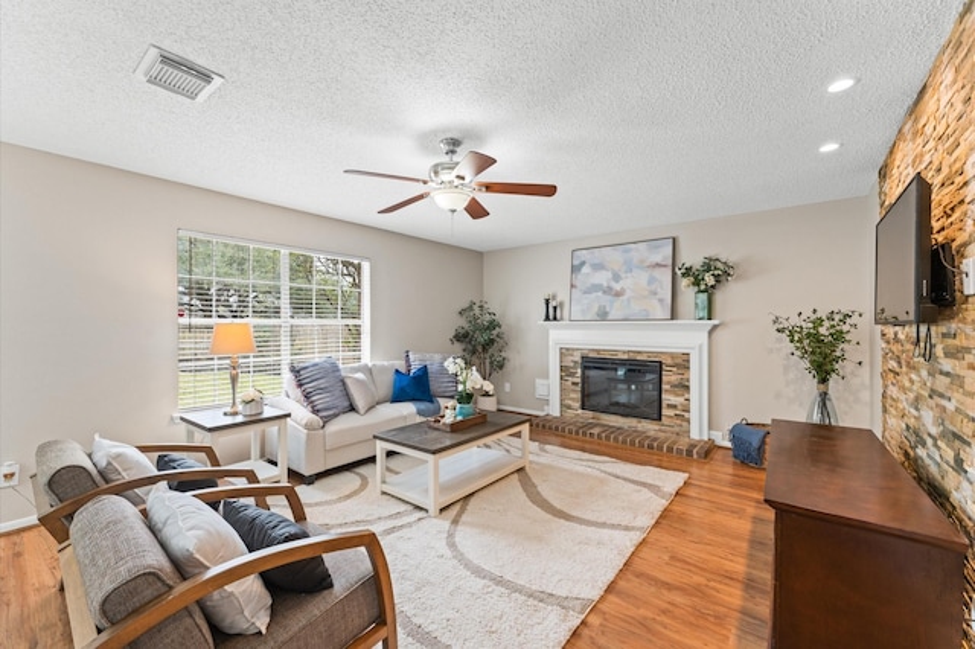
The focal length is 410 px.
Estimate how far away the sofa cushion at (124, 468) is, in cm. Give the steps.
Edge pixels: (91, 450), (154, 485)
Actual size ≈ 31.5 cm
Apparent size = √((154 − 91)² + (485 − 450)²) = 72 px
Distance = focal length × actual size ÷ apparent size = 410 × 31.5 ÷ 72 = 179.4 cm
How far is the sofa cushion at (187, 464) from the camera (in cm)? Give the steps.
Edge pixels: (157, 456), (218, 485)
Actual size ≈ 33.1 cm
Apparent size = √((218 − 157)² + (485 − 456)²) = 68 px
Distance = focal length × actual size ÷ apparent size = 410 × 33.1 ÷ 68 = 199.6 cm
